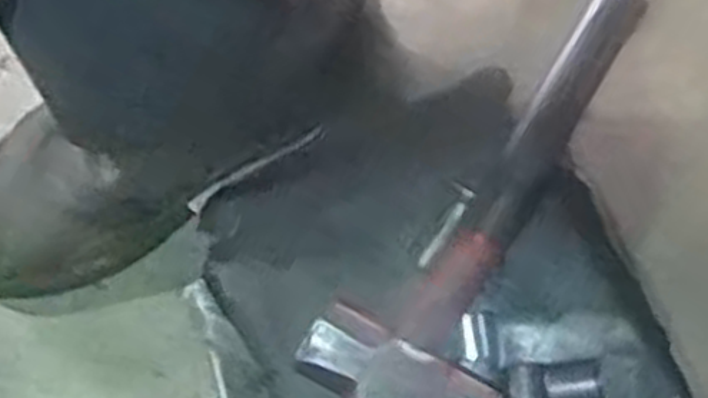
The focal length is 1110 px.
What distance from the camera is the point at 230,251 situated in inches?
22.13

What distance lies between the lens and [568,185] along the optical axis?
588 mm

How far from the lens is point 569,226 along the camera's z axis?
587 millimetres

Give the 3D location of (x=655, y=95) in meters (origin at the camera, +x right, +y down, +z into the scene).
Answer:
(0.178, -0.061, 0.639)

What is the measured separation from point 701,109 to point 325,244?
237 mm

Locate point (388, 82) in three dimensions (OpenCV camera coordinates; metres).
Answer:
(0.019, -0.062, 0.593)

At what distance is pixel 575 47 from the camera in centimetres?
56.0

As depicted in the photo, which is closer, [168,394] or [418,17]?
[168,394]

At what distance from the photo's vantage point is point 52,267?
58.9 centimetres

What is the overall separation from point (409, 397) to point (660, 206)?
0.19 m

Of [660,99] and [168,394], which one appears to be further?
[660,99]

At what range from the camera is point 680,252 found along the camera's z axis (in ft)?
2.00

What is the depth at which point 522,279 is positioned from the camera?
585 mm

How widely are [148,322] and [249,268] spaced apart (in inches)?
2.61

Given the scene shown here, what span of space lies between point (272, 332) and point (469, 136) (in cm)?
15.5

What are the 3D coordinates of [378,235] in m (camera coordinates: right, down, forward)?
(0.014, 0.020, 0.597)

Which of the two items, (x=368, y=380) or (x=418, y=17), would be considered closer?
(x=368, y=380)

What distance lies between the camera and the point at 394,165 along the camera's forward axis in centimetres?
60.1

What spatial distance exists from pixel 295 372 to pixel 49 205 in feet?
0.51

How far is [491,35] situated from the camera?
2.194 feet

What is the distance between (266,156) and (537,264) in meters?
0.15
